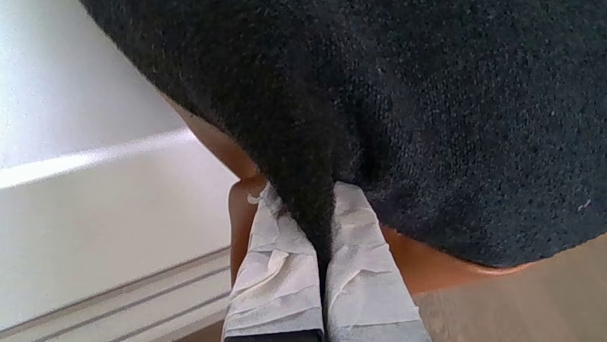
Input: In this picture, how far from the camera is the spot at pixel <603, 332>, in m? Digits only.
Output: 1.134
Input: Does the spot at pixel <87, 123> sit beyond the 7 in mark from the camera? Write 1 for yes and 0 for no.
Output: 1
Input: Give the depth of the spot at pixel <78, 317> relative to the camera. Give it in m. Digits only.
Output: 0.600
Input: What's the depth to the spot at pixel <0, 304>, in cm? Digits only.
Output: 56.6
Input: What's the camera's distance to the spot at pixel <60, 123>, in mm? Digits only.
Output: 260
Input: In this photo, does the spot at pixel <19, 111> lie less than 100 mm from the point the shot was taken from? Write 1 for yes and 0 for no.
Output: 0
